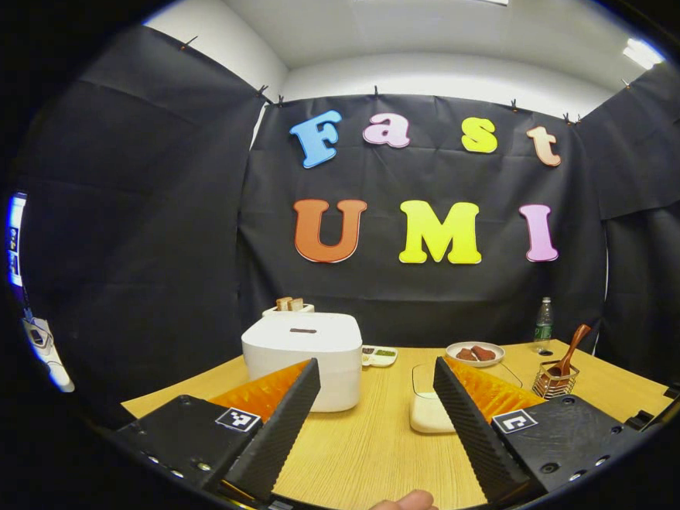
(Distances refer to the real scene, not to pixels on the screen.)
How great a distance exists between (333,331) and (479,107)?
1247mm

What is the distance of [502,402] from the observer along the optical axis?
72mm

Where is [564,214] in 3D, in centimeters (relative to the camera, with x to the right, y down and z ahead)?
(90.7, -19.3, 68.9)

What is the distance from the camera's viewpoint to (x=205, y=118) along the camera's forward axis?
0.744 metres

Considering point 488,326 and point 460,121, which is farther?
point 460,121

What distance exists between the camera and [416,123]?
0.953 m

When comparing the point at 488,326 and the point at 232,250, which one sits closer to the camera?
the point at 488,326

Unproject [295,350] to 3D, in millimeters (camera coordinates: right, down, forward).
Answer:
(-75, 169, 361)

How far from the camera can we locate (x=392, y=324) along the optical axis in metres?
0.891

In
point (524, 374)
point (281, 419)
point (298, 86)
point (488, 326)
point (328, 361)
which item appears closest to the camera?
point (281, 419)

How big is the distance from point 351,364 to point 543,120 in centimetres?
139.0

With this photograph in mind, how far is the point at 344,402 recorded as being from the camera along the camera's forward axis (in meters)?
0.377

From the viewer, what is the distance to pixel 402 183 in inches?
37.44

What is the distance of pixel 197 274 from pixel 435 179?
1033mm

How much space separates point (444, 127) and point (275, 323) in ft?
3.599

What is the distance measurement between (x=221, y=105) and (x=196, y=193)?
45.8 centimetres

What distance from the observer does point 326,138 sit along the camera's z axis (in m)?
1.027

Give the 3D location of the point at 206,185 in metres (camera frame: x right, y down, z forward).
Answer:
(-0.542, -0.301, 0.839)

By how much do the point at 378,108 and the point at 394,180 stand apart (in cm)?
46.7

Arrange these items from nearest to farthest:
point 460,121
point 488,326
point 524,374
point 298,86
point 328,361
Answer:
point 328,361, point 524,374, point 488,326, point 460,121, point 298,86

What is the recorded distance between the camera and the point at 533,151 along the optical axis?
29.63 inches

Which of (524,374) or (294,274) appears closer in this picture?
(524,374)

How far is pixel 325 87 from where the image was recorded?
3.767ft
